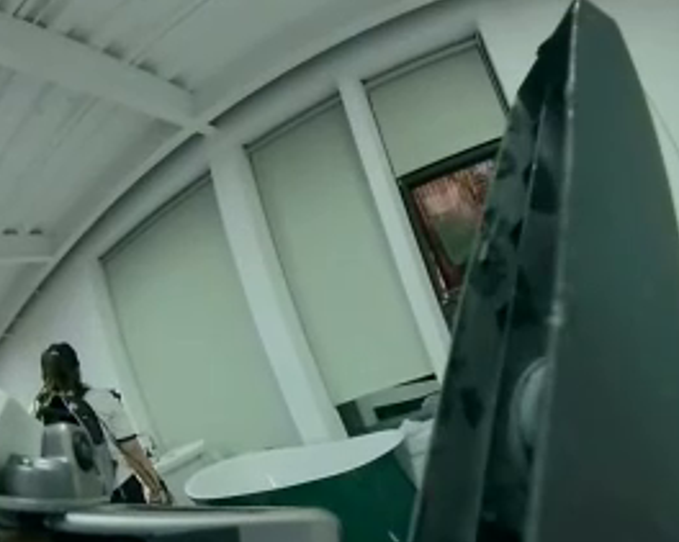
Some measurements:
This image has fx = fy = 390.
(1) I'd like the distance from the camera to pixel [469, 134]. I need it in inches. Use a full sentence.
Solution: From the lens, pixel [469, 134] is about 85.7 in away.
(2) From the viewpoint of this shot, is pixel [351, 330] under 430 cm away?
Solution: Yes
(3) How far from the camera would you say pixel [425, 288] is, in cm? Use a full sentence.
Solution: From the viewpoint of this photo, pixel [425, 288] is 209.5 cm away.
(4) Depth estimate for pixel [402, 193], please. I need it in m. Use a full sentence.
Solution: The z-distance from the camera to pixel [402, 193] is 2.350 m.
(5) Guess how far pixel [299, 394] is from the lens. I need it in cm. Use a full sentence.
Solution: Pixel [299, 394] lies at roughly 239.4 cm from the camera.
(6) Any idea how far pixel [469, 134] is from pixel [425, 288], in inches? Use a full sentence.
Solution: The segment joining pixel [469, 134] and pixel [425, 288] has a length of 36.9 in.
